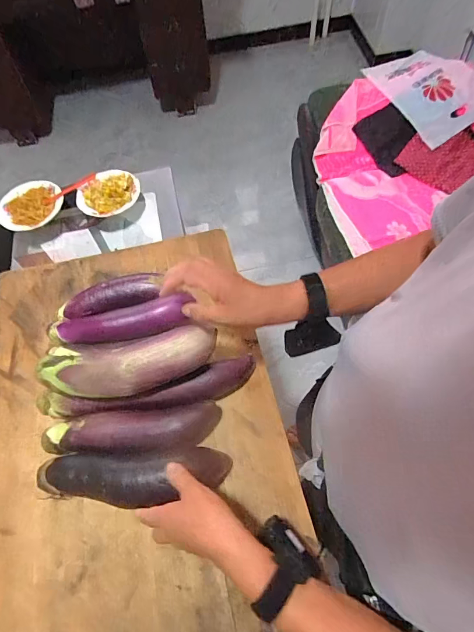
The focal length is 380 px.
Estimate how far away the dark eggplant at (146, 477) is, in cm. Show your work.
Endpoints: (36, 483), (230, 471)
Physical size ≈ 25.2 cm
Size in pixels = √((230 - 36)² + (483 - 471)²) = 194 px
Depth = focal length · physical size / size in pixels = 380 · 25.2 / 194 = 49.4 cm
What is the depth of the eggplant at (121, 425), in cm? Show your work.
Endpoints: (41, 441), (218, 423)
Physical size ≈ 24.6 cm
Size in pixels = √((218 - 41)² + (441 - 423)²) = 178 px
Depth = focal length · physical size / size in pixels = 380 · 24.6 / 178 = 52.5 cm
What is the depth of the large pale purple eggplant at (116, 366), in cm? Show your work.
Endpoints: (37, 376), (215, 348)
Physical size ≈ 24.5 cm
Size in pixels = √((215 - 37)² + (376 - 348)²) = 180 px
Depth = focal length · physical size / size in pixels = 380 · 24.5 / 180 = 51.7 cm
